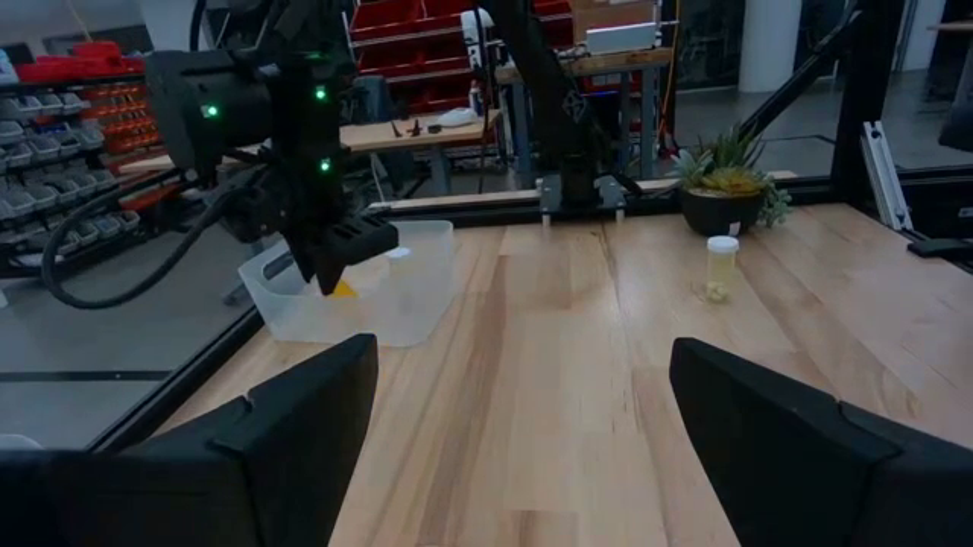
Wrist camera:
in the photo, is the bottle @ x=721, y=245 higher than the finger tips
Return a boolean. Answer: True
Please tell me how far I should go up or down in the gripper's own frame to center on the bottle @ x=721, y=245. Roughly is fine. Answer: 3 in down
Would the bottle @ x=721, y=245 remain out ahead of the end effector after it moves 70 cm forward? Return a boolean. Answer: False
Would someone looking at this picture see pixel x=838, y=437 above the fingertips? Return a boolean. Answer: False
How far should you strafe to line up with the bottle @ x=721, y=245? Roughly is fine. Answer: 8 in to the right
